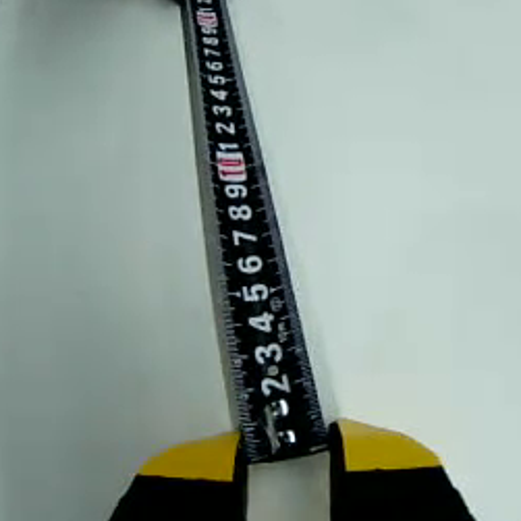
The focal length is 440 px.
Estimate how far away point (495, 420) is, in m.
0.125
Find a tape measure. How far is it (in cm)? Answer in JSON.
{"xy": [277, 405], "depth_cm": 12.0}
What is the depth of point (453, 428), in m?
0.125
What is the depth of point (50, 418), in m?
0.128
